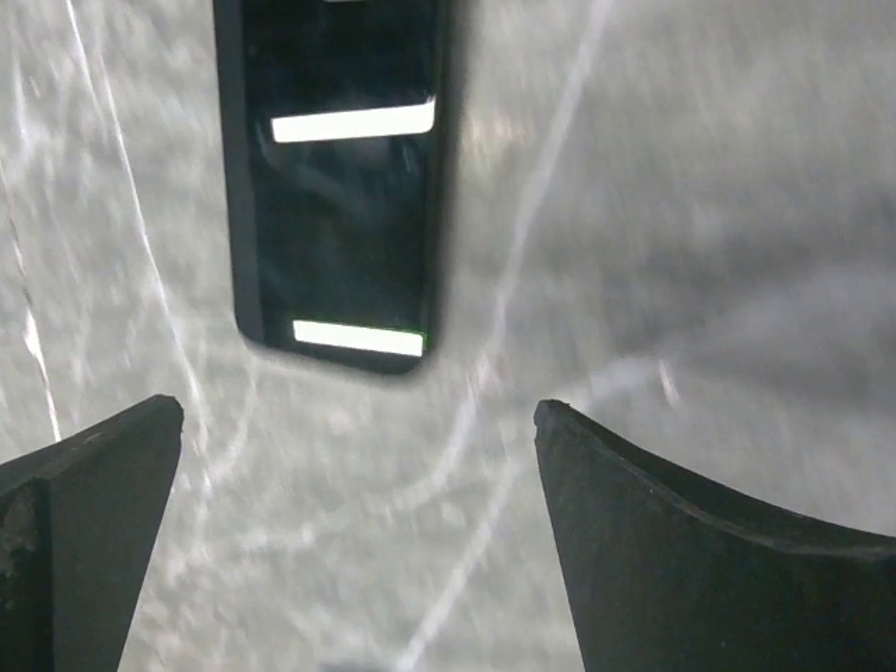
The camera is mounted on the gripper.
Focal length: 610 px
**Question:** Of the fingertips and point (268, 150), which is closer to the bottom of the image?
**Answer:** the fingertips

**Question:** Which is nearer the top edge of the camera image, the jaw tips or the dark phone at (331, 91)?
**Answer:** the dark phone at (331, 91)

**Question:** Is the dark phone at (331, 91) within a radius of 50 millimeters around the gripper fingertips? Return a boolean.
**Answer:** false

